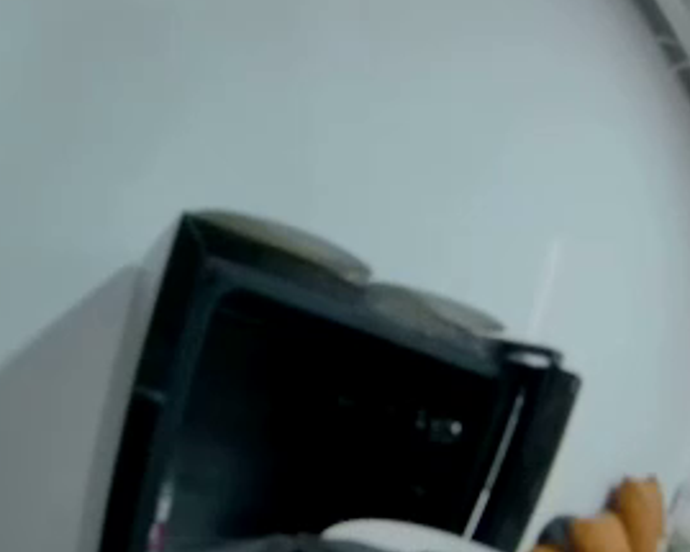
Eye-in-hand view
| more remote of the spot at x=185, y=360 and the spot at x=573, y=514 | the spot at x=573, y=514 |
| more remote of the spot at x=111, y=247 and the spot at x=462, y=52 | the spot at x=462, y=52 |
| more remote of the spot at x=75, y=75 and the spot at x=593, y=504 | the spot at x=593, y=504 |
| the spot at x=575, y=437 camera range | 1098 mm |
| the spot at x=593, y=504 ↔ the spot at x=575, y=437 distance | 459 mm |
| the spot at x=111, y=247 ↔ the spot at x=75, y=75 distance | 256 mm |
